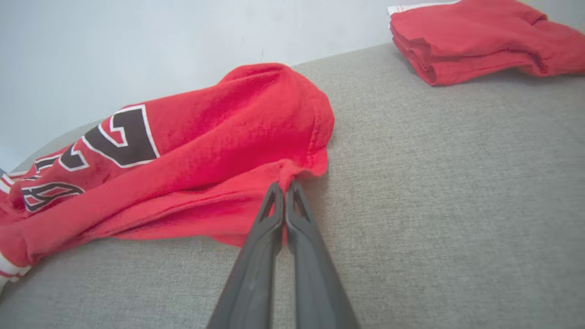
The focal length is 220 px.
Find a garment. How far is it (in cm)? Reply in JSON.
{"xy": [165, 175], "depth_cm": 15.9}
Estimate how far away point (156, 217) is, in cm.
15.9
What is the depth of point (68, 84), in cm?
60.7
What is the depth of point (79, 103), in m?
0.644
